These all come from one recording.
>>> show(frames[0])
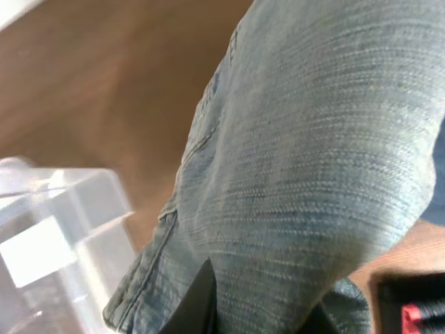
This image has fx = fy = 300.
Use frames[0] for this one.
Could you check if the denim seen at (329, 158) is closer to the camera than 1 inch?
No

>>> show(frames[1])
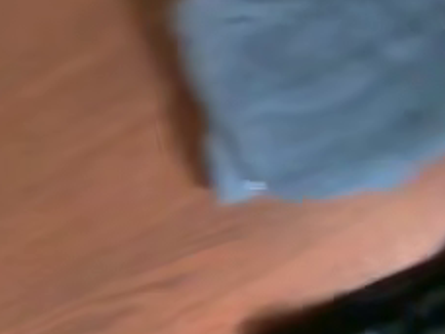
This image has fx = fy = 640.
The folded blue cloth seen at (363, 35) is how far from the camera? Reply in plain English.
Its depth is about 12.6 inches.

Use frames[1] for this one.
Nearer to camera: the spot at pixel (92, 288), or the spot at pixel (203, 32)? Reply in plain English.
The nearer one is the spot at pixel (203, 32).

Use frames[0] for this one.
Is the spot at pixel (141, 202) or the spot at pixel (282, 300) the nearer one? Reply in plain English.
The spot at pixel (282, 300) is nearer the lens.

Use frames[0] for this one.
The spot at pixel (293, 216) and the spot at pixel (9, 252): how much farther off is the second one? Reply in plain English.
Estimated 15.2 inches.

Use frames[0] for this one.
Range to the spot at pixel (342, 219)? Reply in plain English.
That's 2.6 inches.

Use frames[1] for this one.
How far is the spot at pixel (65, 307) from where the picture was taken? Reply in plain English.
It's roughly 14.2 inches from the lens.

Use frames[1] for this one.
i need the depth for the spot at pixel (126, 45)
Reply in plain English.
Roughly 14.0 inches.

